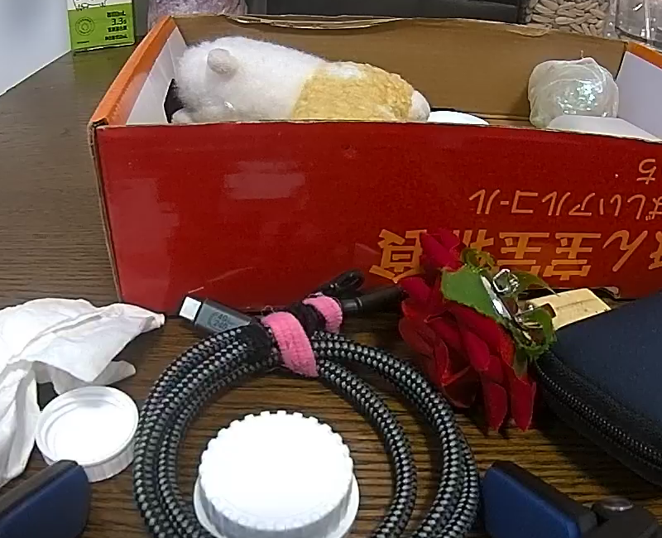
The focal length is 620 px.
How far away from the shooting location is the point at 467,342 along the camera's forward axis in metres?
0.16

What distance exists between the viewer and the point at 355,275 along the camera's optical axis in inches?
8.04

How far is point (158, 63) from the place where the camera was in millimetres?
277

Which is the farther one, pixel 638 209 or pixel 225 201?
pixel 638 209

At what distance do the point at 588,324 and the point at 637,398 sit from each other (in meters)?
0.04

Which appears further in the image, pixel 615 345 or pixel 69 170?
pixel 69 170

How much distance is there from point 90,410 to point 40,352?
0.02 m

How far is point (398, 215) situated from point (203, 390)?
83 mm

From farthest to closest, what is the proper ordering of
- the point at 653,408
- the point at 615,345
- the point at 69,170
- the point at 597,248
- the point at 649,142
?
the point at 69,170 > the point at 597,248 > the point at 649,142 > the point at 615,345 > the point at 653,408

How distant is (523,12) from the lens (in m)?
0.60

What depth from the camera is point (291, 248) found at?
0.656ft

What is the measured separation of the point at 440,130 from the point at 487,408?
83 mm

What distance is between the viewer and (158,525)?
0.13 meters

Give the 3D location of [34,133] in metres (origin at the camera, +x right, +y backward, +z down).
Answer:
(-0.205, -0.389, -0.098)

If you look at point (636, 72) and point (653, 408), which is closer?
point (653, 408)

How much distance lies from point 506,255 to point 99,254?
16.7cm

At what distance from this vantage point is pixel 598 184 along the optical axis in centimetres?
20.1

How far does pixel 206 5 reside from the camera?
59.4cm

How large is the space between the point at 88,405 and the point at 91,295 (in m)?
0.07

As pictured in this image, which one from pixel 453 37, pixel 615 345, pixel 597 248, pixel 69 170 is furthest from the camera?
pixel 453 37

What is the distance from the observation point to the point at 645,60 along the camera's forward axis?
1.266ft

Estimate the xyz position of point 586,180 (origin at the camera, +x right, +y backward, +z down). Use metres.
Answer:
(0.088, -0.199, -0.031)

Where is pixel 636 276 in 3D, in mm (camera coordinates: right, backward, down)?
(124, -229, 1)
